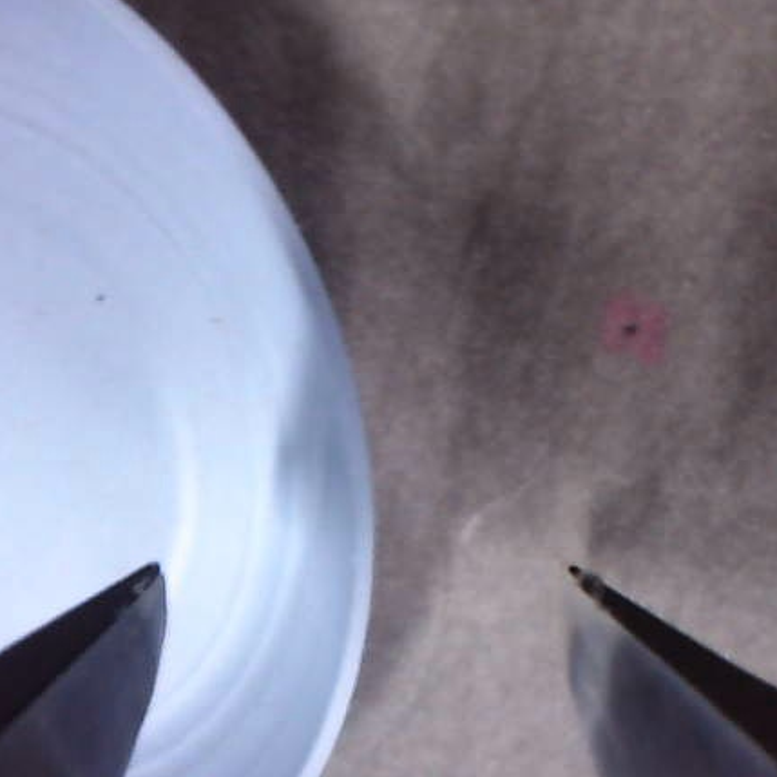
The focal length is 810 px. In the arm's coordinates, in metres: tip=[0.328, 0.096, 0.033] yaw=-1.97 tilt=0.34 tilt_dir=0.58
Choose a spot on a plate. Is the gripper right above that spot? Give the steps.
Plate: at (67, 366)
Where the gripper would land: (374, 585)
Error right in the image ≈ -0.075 m
Error up in the image ≈ 0.030 m
Image right, in the arm's axes = (cos(yaw), sin(yaw)) = (cos(-1.97), sin(-1.97)) = (-0.389, -0.921)
Image up, in the arm's axes = (-sin(yaw), cos(yaw)) = (0.921, -0.389)
Move = error right · image right + error up · image up = -0.075 · (-0.389, -0.921) + 0.030 · (0.921, -0.389) = (0.057, 0.057) m
Goal = tip + move = (0.328, 0.096) + (0.057, 0.057) = (0.385, 0.153) m
Distance to move = √(0.057² + 0.057²) = 0.081 m
Lined up (within 0.02 m)? 0.081 ≥ 0.02, so no
